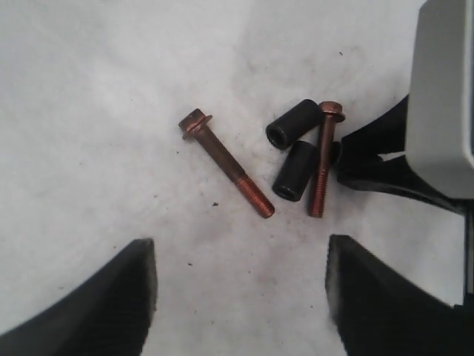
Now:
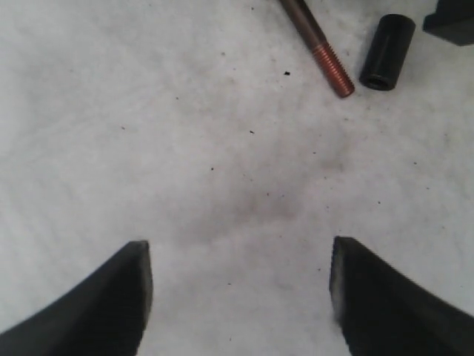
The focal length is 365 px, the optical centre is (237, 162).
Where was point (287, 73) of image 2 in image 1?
[216, 204]
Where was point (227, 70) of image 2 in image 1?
[160, 211]
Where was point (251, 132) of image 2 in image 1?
[189, 264]
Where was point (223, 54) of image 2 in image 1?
[155, 196]
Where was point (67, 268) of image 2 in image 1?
out of view
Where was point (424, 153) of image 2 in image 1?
hidden
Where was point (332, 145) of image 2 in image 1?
[264, 262]
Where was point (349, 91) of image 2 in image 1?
[270, 213]
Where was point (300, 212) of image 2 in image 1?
[244, 333]
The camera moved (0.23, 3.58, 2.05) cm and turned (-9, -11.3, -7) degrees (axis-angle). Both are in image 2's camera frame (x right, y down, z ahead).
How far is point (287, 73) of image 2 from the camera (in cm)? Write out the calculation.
Match in image 1: (216, 204)
Lens distortion: small
Without the rotation = (216, 204) rotated by (9, 11.3, 7) degrees = (287, 148)
Shift in y = 148 - 73 = 75 px
Pixels from centre = 148 - 162 = -14 px
Depth = (focal length * move down - pixels from centre * move ahead) / shift = (365 * 3.58 - (-14) * 2.05) / 75 = (1306.7 - (-28.7)) / 75 = 1335.4 / 75 = 17.8 cm
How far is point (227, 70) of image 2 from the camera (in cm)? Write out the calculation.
Match in image 1: (160, 211)
Lens distortion: small
Without the rotation = (160, 211) rotated by (9, 11.3, 7) degrees = (232, 148)
Shift in y = 148 - 70 = 78 px
Pixels from centre = 148 - 162 = -14 px
Depth = (focal length * move down - pixels from centre * move ahead) / shift = (365 * 3.58 - (-14) * 2.05) / 78 = (1306.7 - (-28.7)) / 78 = 1335.4 / 78 = 17.1 cm
